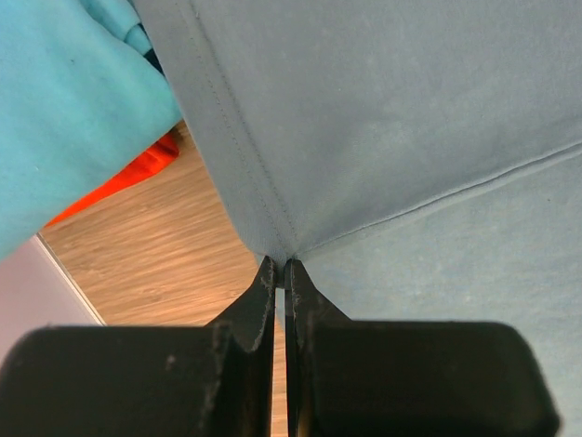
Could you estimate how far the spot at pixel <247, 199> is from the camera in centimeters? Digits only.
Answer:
17
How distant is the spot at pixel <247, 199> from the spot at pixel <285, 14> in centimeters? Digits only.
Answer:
8
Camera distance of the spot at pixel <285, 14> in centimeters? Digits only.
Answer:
16
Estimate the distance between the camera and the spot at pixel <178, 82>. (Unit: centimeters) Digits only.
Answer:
15
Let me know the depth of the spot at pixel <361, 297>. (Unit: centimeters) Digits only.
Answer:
21
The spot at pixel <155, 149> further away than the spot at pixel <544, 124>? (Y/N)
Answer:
Y
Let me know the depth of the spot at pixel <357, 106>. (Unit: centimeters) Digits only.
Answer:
17
